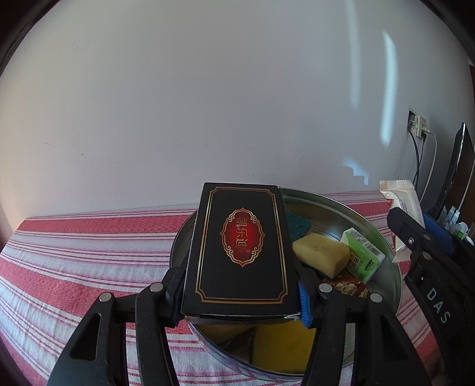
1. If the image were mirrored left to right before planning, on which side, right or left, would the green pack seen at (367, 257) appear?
left
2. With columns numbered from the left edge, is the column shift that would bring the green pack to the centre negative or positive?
negative
